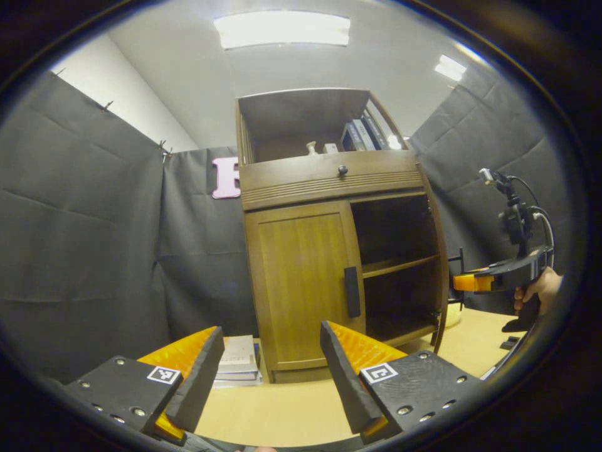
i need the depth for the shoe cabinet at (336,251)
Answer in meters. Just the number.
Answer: 0.543
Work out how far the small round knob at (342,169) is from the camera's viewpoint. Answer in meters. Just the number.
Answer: 0.581
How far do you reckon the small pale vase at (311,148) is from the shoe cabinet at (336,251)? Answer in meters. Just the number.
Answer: 0.671
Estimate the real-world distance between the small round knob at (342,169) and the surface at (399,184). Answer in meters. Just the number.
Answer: 0.195
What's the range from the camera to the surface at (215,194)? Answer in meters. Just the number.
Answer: 1.269
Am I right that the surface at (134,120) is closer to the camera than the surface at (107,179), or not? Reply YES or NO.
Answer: NO
